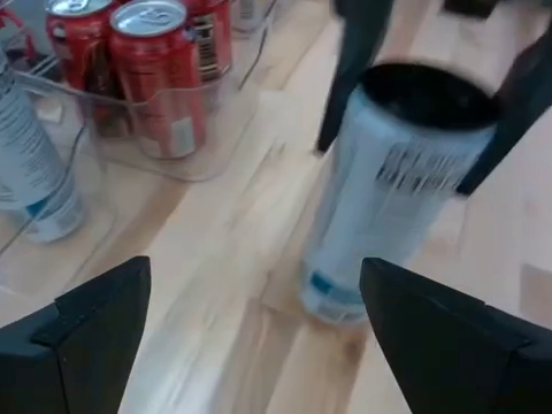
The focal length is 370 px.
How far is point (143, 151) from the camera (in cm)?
34.1
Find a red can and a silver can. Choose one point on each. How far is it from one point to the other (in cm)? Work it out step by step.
Red can: at (78, 27), depth ≈ 27.7 cm
Silver can: at (377, 207), depth ≈ 16.0 cm
Gap in the image plane ≈ 22.2 cm
Depth gap = 27.7 - 16.0 = 11.7 cm
Straight-line distance = sqrt(gap in the image plane^2 + depth gap^2) = sqrt(22.2^2 + 11.7^2) = 25.1 cm
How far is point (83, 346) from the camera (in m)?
0.068
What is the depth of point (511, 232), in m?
0.294
